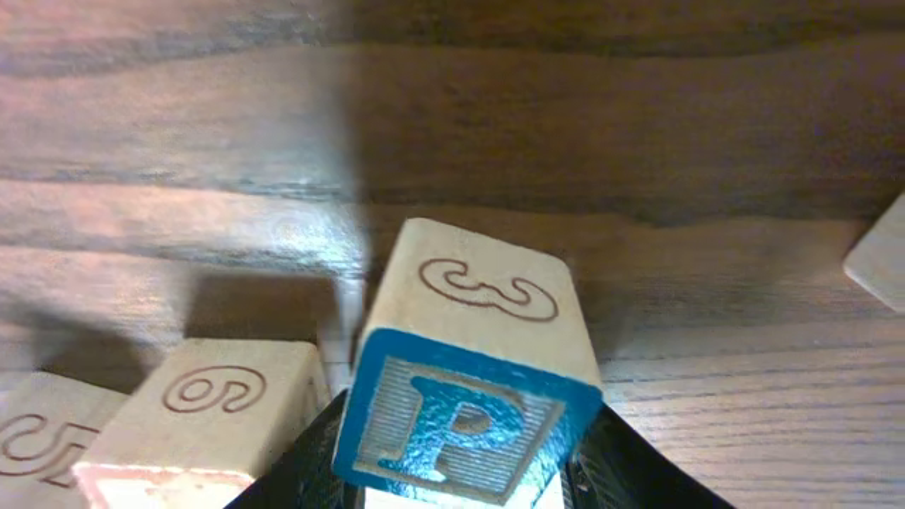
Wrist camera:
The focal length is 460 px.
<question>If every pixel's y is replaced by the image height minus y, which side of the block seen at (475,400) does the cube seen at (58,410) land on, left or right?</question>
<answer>Left.</answer>
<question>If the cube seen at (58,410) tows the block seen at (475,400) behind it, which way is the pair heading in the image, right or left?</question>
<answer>Left.</answer>
